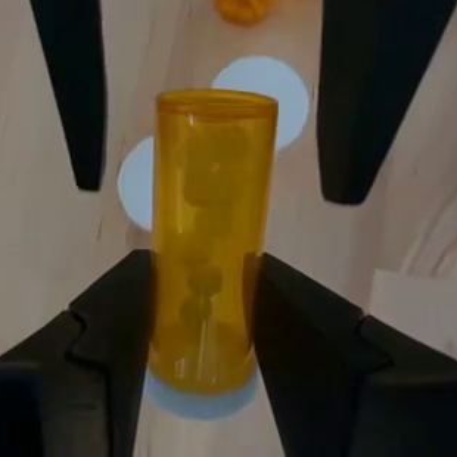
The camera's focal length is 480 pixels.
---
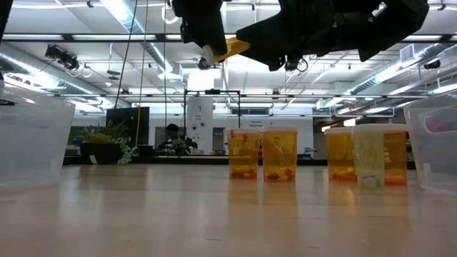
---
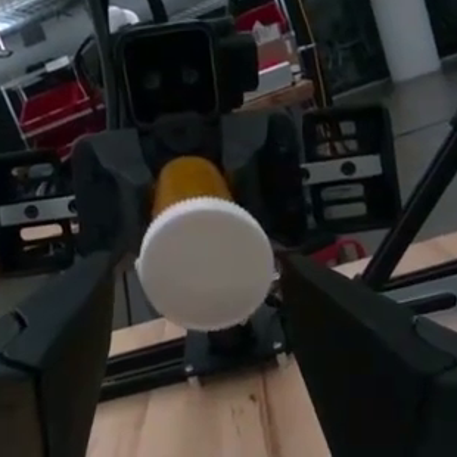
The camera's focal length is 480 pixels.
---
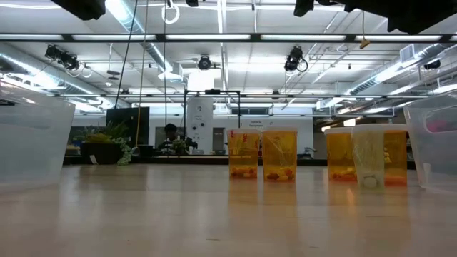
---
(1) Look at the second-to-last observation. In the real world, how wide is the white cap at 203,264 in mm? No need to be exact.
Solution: 25
